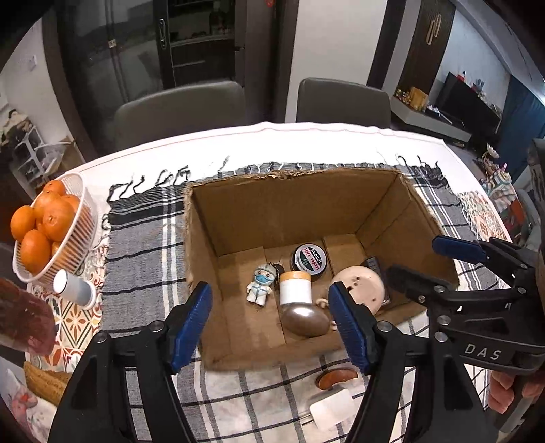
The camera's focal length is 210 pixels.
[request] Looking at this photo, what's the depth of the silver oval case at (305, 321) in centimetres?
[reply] 21.4 cm
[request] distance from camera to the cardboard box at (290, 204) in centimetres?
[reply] 21.9 cm
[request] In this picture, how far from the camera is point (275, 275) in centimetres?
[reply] 25.6 cm
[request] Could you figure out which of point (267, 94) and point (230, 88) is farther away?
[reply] Point (267, 94)
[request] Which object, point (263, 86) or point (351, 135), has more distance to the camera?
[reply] Point (263, 86)
